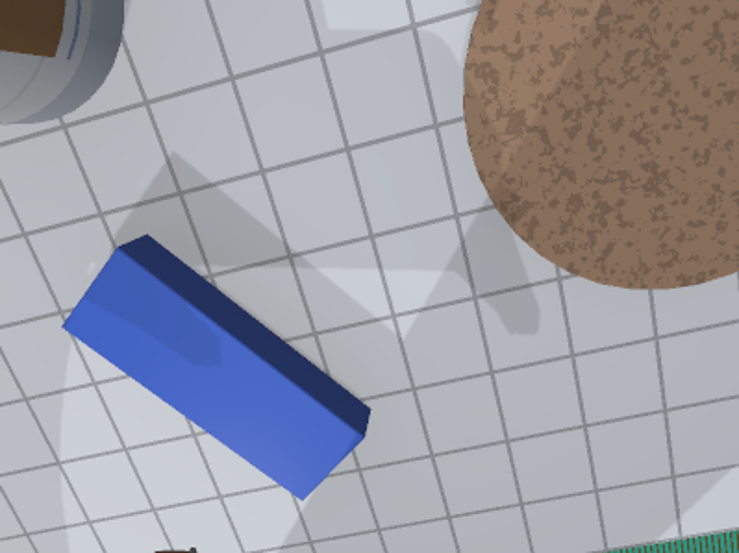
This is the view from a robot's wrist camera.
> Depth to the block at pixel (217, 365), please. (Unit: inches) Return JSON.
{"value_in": 6.3}
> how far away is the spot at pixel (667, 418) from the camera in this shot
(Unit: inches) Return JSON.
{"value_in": 6.7}
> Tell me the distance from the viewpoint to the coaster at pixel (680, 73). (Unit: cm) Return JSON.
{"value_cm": 14.3}
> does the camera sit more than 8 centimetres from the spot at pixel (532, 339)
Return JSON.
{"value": true}
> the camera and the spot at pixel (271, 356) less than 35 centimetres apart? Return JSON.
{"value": true}
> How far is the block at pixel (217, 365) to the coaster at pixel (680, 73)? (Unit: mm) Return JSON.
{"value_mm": 137}
